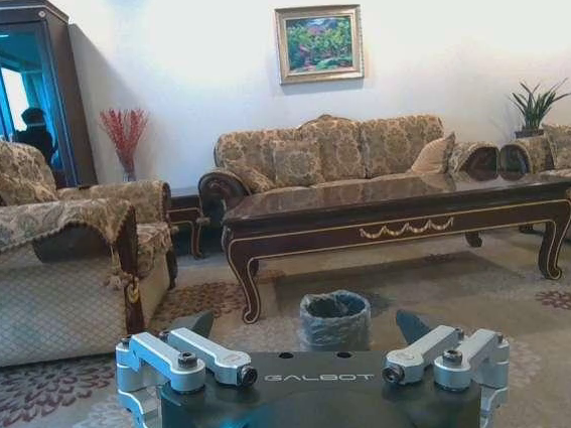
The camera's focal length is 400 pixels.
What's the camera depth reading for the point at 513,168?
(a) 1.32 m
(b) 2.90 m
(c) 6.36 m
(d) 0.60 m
b
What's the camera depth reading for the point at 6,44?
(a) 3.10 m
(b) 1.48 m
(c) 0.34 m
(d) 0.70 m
a
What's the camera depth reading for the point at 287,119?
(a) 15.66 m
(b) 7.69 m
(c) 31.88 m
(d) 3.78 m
d
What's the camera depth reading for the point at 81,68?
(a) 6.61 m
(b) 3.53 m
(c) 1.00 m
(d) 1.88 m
b
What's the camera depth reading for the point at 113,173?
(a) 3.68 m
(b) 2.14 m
a
